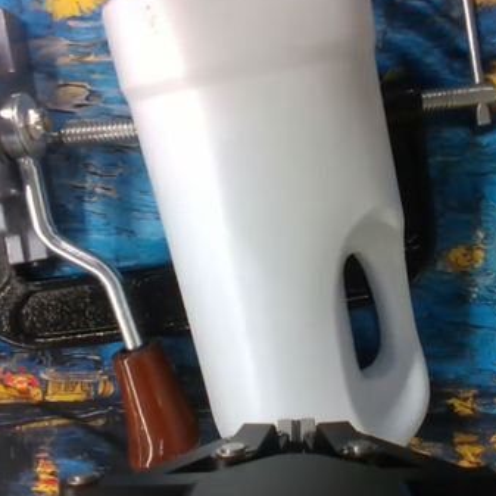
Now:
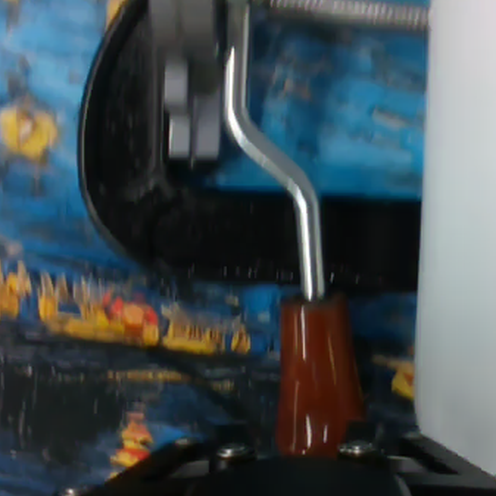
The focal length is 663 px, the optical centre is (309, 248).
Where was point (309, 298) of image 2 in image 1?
[130, 347]
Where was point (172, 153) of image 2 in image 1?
[12, 262]
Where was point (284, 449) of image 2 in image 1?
[135, 464]
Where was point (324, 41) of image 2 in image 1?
[118, 152]
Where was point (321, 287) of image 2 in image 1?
[137, 338]
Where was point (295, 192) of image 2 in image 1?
[97, 272]
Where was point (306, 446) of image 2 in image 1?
[149, 460]
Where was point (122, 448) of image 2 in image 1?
[39, 480]
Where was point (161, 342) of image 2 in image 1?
[44, 399]
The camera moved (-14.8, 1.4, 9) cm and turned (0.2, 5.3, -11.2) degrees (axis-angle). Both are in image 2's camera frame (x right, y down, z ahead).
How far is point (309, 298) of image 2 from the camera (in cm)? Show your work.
Same point in image 1: (130, 347)
Lens distortion: small
Without the rotation = (130, 347) rotated by (-0.2, -5.3, 11.2) degrees = (46, 309)
Parallax in x = 46 - 309 = -263 px
Pixels from centre = 46 - 309 = -263 px
Depth = (focal length * move right - pixels from centre * move ahead) / parallax = (663 * (-14.8) - (-263) * 9) / (-263) = (-9812.4 - (-2367)) / (-263) = -7445.4 / (-263) = 28.3 cm
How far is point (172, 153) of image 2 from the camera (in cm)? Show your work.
Same point in image 1: (12, 262)
Lens distortion: small
Without the rotation = (12, 262) rotated by (-0.2, -5.3, 11.2) degrees = (-62, 198)
Parallax in x = -62 - 172 = -234 px
Pixels from centre = -62 - 309 = -371 px
Depth = (focal length * move right - pixels from centre * move ahead) / parallax = (663 * (-14.8) - (-371) * 9) / (-234) = (-9812.4 - (-3339)) / (-234) = -6473.4 / (-234) = 27.7 cm
